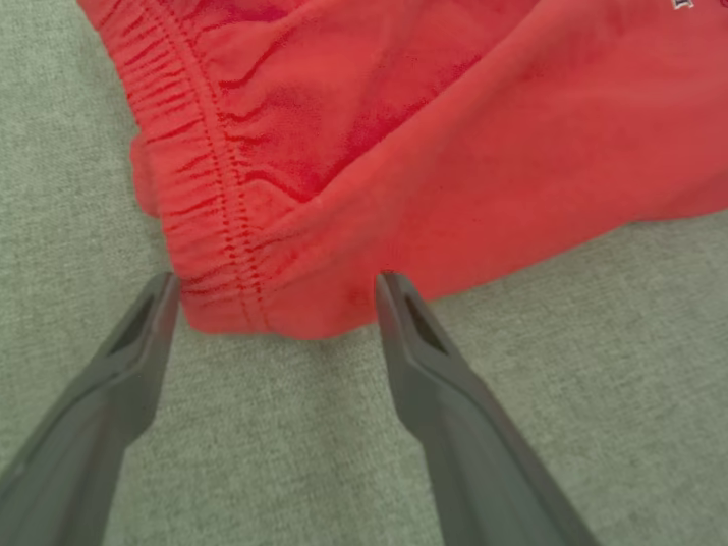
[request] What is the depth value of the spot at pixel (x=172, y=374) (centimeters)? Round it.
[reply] ~11 centimetres
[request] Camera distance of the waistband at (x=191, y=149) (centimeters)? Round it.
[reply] ~10 centimetres
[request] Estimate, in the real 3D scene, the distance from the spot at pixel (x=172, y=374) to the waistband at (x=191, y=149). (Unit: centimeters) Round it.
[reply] ~5 centimetres
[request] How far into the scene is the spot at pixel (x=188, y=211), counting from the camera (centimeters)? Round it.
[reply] ~10 centimetres
